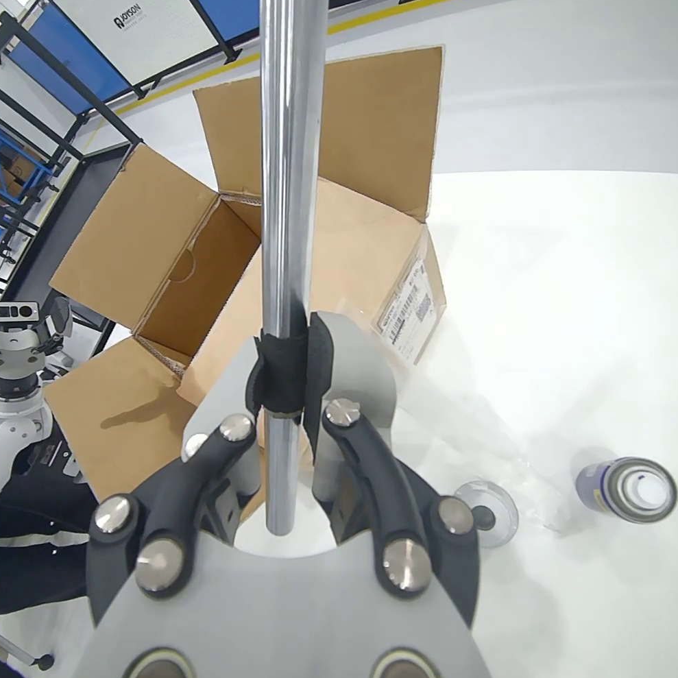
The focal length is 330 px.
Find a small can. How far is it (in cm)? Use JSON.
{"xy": [625, 485], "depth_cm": 20.7}
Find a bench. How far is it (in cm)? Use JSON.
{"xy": [589, 304], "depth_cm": 33.5}
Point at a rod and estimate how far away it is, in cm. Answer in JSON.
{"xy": [288, 134], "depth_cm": 8.2}
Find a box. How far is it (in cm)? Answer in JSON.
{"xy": [179, 286], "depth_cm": 47.6}
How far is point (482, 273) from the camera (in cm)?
40.0
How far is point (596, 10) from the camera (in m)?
1.154
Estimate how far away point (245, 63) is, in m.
2.300
